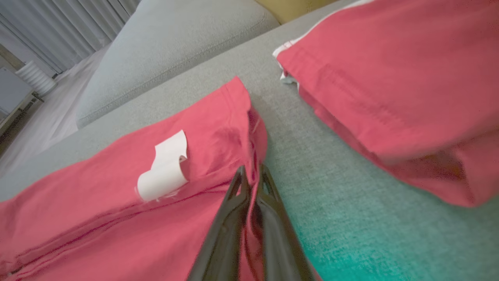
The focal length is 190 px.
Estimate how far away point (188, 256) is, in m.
0.10
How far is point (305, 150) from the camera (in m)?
0.12
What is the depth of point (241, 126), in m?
0.11
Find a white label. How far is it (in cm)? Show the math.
Location: (163, 171)
Edge pixels: (137, 185), (186, 154)
Size in the image = sqrt((186 - 137)^2 + (185 - 154)^2) = 58 px
Physical size ≈ 3.1 cm
Depth = focal length * physical size / size in the image = 190 * 3.1 / 58 = 10.2 cm
